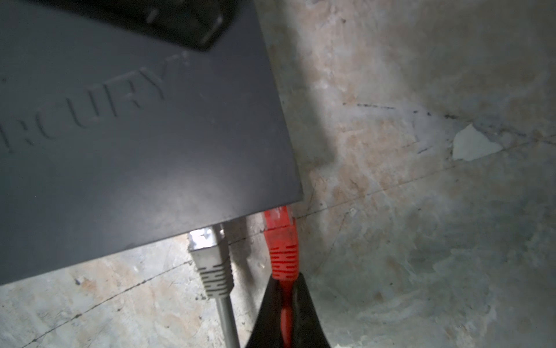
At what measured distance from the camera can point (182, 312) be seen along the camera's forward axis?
0.104m

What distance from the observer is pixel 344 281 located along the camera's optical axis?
0.321 feet

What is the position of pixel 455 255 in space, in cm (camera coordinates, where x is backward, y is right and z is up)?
(-9.4, 8.1, -3.8)

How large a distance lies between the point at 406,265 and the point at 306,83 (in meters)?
0.094

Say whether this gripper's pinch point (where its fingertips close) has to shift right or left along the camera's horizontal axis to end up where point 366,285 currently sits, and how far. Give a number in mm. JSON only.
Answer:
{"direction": "right", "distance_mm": 41}

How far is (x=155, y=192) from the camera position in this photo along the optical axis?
2.84 inches

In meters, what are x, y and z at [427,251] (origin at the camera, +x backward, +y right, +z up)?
(-0.094, 0.068, -0.036)

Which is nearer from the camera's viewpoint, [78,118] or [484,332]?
[78,118]

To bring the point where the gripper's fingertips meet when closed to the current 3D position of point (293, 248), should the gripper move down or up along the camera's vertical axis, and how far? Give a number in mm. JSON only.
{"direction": "up", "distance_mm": 21}

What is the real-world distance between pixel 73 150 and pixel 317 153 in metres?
0.094

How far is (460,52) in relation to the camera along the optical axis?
8.3cm

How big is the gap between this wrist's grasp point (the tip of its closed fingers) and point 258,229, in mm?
27

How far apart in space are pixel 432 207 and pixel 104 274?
169 mm

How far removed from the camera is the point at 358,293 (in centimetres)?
9.8

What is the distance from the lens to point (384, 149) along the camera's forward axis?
0.089 meters

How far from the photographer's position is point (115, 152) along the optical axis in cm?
7.1

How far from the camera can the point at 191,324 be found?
4.13 inches

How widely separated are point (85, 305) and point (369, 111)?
0.175 m

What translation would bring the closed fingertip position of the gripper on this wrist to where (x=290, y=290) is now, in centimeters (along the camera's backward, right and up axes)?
(1.4, 0.3, 0.5)

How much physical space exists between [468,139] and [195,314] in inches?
6.12

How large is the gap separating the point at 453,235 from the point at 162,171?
0.424ft

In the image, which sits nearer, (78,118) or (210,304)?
(78,118)

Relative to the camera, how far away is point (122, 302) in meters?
0.106

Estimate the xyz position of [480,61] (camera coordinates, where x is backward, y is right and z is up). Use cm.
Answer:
(-8.3, 8.2, 4.3)
